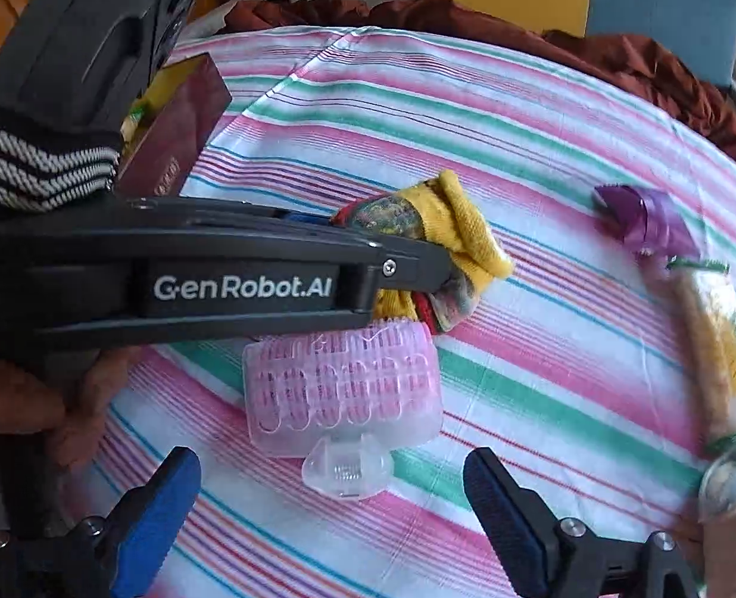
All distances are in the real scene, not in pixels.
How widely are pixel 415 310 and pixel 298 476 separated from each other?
0.079 metres

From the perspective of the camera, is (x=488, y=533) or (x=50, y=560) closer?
(x=50, y=560)

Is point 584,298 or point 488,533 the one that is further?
point 584,298

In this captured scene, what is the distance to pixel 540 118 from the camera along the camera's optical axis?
0.229 m

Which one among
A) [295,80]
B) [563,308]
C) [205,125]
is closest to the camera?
[563,308]

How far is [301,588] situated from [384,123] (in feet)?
0.864

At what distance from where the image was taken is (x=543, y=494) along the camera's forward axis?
0.117 m

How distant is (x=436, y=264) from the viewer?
0.128 metres

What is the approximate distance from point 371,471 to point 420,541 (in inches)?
1.47

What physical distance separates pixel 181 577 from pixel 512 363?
17.1 centimetres

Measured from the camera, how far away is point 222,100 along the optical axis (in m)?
0.261

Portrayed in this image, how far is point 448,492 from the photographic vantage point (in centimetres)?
12.2

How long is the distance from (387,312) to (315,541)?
3.58 inches

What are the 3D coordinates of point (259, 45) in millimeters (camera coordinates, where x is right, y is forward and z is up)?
(-117, 347, 309)

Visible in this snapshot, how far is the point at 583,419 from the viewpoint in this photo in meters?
0.131

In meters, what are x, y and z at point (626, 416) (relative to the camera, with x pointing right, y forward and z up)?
(0.119, 0.129, -0.047)

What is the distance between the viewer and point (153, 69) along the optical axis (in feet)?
0.301

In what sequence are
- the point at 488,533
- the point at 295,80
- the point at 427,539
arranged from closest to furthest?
the point at 488,533
the point at 427,539
the point at 295,80

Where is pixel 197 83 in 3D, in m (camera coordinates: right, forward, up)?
(-0.122, 0.222, 0.170)

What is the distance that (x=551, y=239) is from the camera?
0.578 feet

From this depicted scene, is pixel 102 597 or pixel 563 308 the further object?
pixel 563 308

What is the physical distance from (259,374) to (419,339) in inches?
2.15

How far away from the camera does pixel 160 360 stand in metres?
0.156
